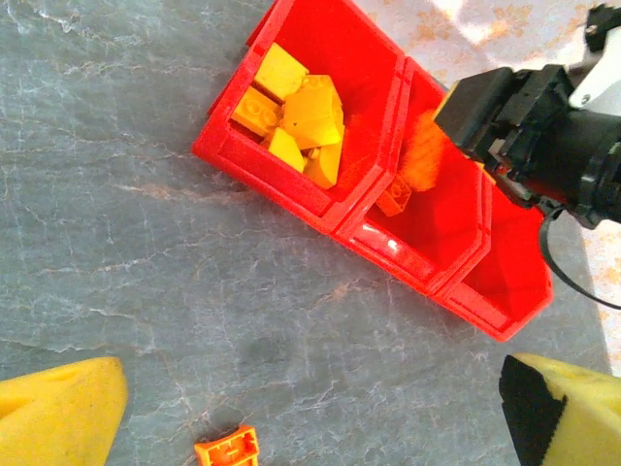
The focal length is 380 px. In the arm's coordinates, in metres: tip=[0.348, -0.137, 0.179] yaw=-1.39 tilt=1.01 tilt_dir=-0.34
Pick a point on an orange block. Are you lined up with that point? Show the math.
Orange block: pixel (236, 450)
Where the gripper would land if it went straight down: (135, 379)
Gap right in the image: about 0.058 m
Gap up in the image: about -0.040 m
Image right, in the arm's axes = (cos(yaw), sin(yaw)) = (cos(-1.39), sin(-1.39)) = (0.180, -0.984)
Image up, in the arm's axes = (-sin(yaw), cos(yaw)) = (0.984, 0.180)
Move = gap right * image right + gap up * image up = 0.058 * (0.180, -0.984) + (-0.040) * (0.984, 0.180) = (-0.029, -0.064) m
Goal = tip + move = (0.348, -0.137) + (-0.029, -0.064) = (0.319, -0.201) m
Distance to move = sqrt((-0.029)^2 + (-0.064)^2) = 0.070 m
Lined up (within 0.02 m)? 0.070 >= 0.02, so no
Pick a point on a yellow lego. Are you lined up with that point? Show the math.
Yellow lego: pixel (281, 75)
Where the gripper would land if it went straight down: (135, 379)
Gap right in the image: about 0.066 m
Gap up in the image: about 0.225 m
Image right, in the arm's axes = (cos(yaw), sin(yaw)) = (cos(-1.39), sin(-1.39)) = (0.180, -0.984)
Image up, in the arm's axes = (-sin(yaw), cos(yaw)) = (0.984, 0.180)
Move = gap right * image right + gap up * image up = 0.066 * (0.180, -0.984) + 0.225 * (0.984, 0.180) = (0.233, -0.024) m
Goal = tip + move = (0.348, -0.137) + (0.233, -0.024) = (0.581, -0.161) m
Distance to move = sqrt(0.233^2 + (-0.024)^2) = 0.234 m
Lined up (within 0.02 m)? 0.234 >= 0.02, so no
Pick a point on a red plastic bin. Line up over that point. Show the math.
Red plastic bin: pixel (449, 247)
Where the gripper would land if it went straight down: (135, 379)
Gap right in the image: about 0.239 m
Gap up in the image: about 0.111 m
Image right, in the arm's axes = (cos(yaw), sin(yaw)) = (cos(-1.39), sin(-1.39)) = (0.180, -0.984)
Image up, in the arm's axes = (-sin(yaw), cos(yaw)) = (0.984, 0.180)
Move = gap right * image right + gap up * image up = 0.239 * (0.180, -0.984) + 0.111 * (0.984, 0.180) = (0.152, -0.215) m
Goal = tip + move = (0.348, -0.137) + (0.152, -0.215) = (0.500, -0.352) m
Distance to move = sqrt(0.152^2 + (-0.215)^2) = 0.263 m
Already lined up (within 0.02 m)? 0.263 >= 0.02, so no
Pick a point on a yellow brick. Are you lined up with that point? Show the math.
Yellow brick: pixel (281, 145)
Where the gripper would land if it went straight down: (135, 379)
Gap right in the image: about 0.072 m
Gap up in the image: about 0.165 m
Image right, in the arm's axes = (cos(yaw), sin(yaw)) = (cos(-1.39), sin(-1.39)) = (0.180, -0.984)
Image up, in the arm's axes = (-sin(yaw), cos(yaw)) = (0.984, 0.180)
Move = gap right * image right + gap up * image up = 0.072 * (0.180, -0.984) + 0.165 * (0.984, 0.180) = (0.175, -0.041) m
Goal = tip + move = (0.348, -0.137) + (0.175, -0.041) = (0.523, -0.178) m
Distance to move = sqrt(0.175^2 + (-0.041)^2) = 0.180 m
Lined up (within 0.02 m)? 0.180 >= 0.02, so no
